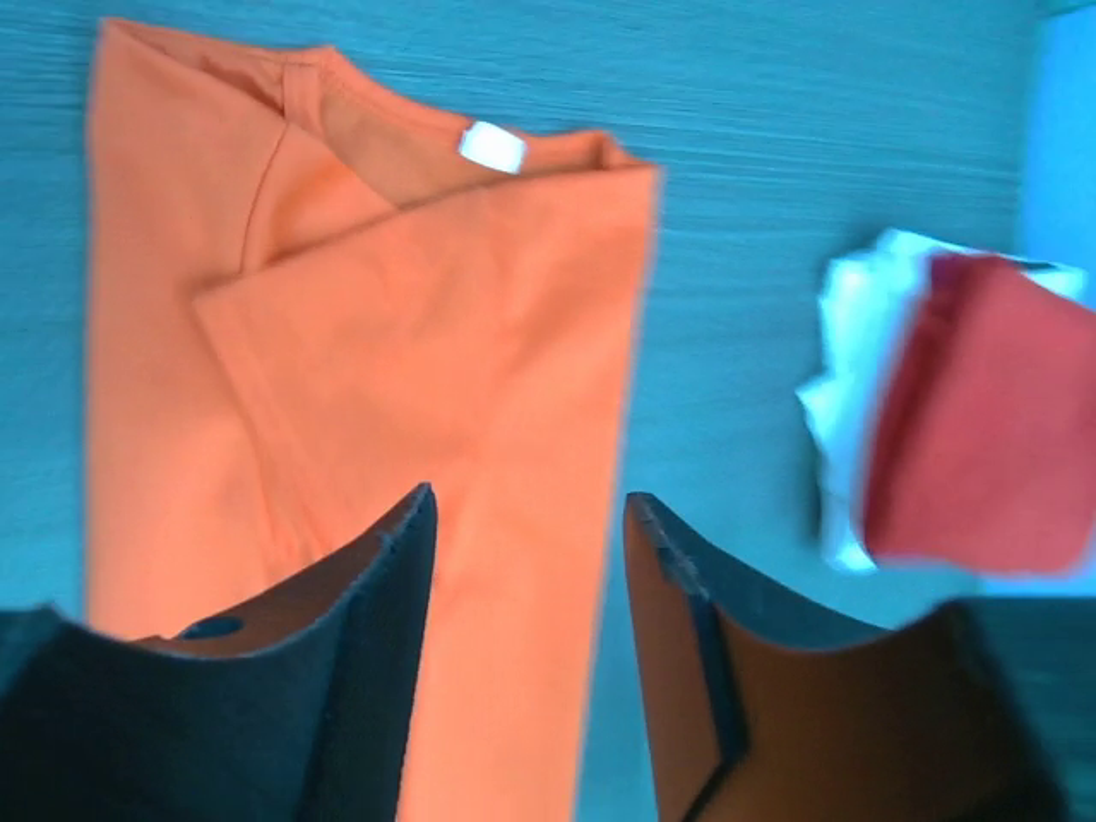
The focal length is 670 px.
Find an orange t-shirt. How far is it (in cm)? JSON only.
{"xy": [345, 312], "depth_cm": 29.0}
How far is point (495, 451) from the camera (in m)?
0.338
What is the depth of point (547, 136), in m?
0.320
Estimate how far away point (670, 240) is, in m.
0.369
